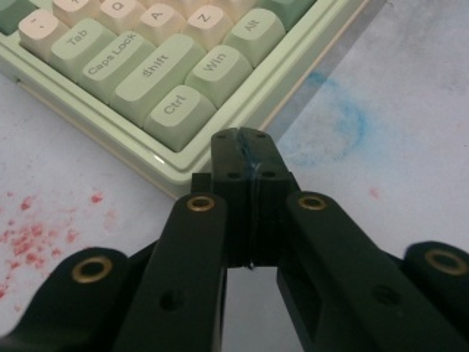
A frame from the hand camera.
Does the width of the Ctrl key exceed 4 centimetres?
No
The keyboard located at (153, 81) needs to end up where the Ctrl key located at (176, 110) is; how far left/right, up/down and forward/back should it go by the camera's axes? Give it in centimetres.
1.0 centimetres right / 1.2 centimetres down / 0.6 centimetres back
